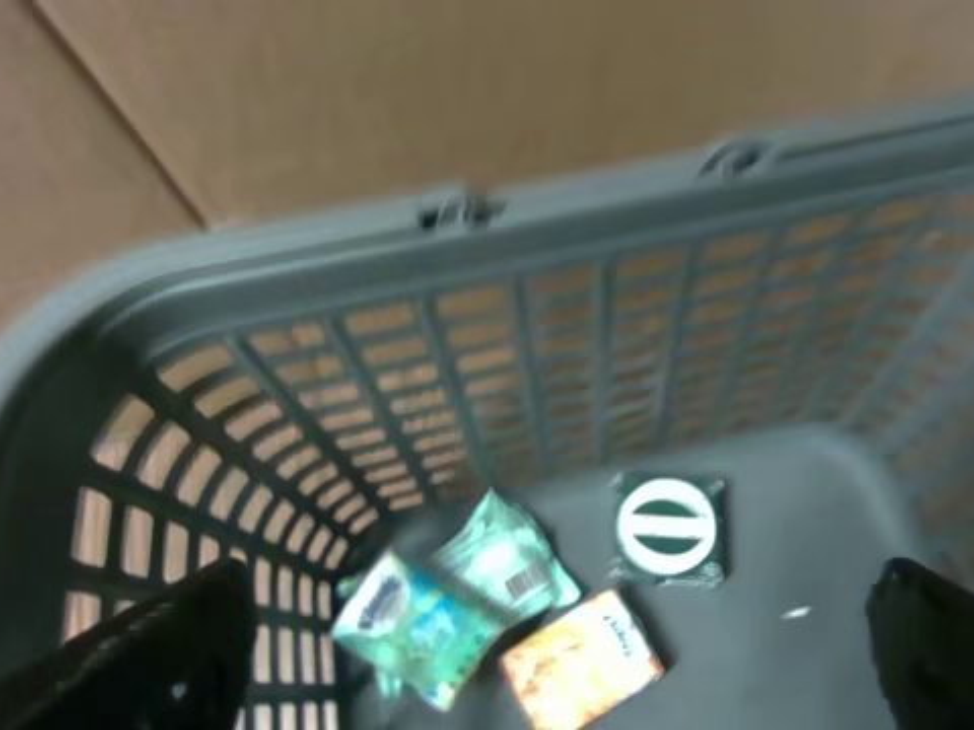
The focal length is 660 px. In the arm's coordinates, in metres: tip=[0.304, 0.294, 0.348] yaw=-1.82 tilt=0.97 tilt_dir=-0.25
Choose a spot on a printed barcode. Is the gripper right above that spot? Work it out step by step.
Printed barcode: at (532, 576)
Where the gripper would land: (552, 698)
Offset right in the picture ≈ -0.012 m
Offset up in the picture ≈ 0.064 m
Picture right, in the arm's axes = (cos(yaw), sin(yaw)) = (cos(-1.82), sin(-1.82)) = (-0.247, -0.969)
Picture up, in the arm's axes = (-sin(yaw), cos(yaw)) = (0.969, -0.247)
Move = offset right * picture right + offset up * picture up = -0.012 * (-0.247, -0.969) + 0.064 * (0.969, -0.247) = (0.065, -0.004) m
Goal = tip + move = (0.304, 0.294) + (0.065, -0.004) = (0.369, 0.290) m
Length of the move = sqrt(0.065^2 + (-0.004)^2) = 0.065 m
Lined up (within 0.02 m)? 0.065 >= 0.02, so no
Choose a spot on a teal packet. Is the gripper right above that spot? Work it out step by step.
Teal packet: at (410, 627)
Where the gripper would land: (552, 698)
Offset right in the picture ≈ -0.074 m
Offset up in the picture ≈ 0.031 m
Picture right, in the arm's axes = (cos(yaw), sin(yaw)) = (cos(-1.82), sin(-1.82)) = (-0.247, -0.969)
Picture up, in the arm's axes = (-sin(yaw), cos(yaw)) = (0.969, -0.247)
Move = offset right * picture right + offset up * picture up = -0.074 * (-0.247, -0.969) + 0.031 * (0.969, -0.247) = (0.048, 0.064) m
Goal = tip + move = (0.304, 0.294) + (0.048, 0.064) = (0.352, 0.358) m
Length of the move = sqrt(0.048^2 + 0.064^2) = 0.080 m
Lined up (within 0.02 m)? 0.080 >= 0.02, so no
